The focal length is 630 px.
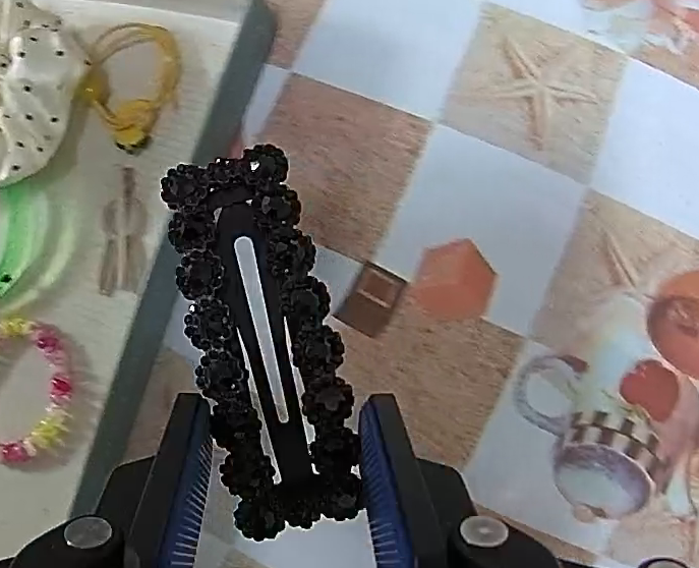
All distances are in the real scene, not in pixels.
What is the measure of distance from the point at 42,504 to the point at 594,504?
23.1 centimetres

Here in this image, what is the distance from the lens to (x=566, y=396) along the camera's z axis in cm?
22.4

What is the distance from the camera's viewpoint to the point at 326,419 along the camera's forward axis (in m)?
0.12

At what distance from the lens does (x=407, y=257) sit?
0.787 ft

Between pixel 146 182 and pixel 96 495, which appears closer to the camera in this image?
pixel 96 495

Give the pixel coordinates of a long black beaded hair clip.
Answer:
(264,318)

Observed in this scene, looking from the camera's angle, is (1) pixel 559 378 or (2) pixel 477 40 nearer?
(1) pixel 559 378

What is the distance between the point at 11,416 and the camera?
24.9 centimetres

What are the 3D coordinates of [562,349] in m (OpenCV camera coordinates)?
(0.080, 0.025, 0.227)

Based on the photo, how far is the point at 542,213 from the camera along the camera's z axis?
0.767 feet

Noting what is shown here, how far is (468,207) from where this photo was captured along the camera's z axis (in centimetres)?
23.9

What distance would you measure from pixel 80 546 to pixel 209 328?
5.6cm

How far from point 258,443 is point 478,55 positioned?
19.3 centimetres

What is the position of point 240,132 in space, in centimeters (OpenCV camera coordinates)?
(-4.5, -6.3, 25.6)

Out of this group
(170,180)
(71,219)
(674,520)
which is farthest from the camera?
(71,219)

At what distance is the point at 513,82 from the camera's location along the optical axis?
9.51 inches

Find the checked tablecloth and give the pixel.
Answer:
[604,134]

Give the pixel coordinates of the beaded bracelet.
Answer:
(11, 396)

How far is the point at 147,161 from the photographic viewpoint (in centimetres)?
25.6

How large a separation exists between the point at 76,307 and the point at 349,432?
177mm
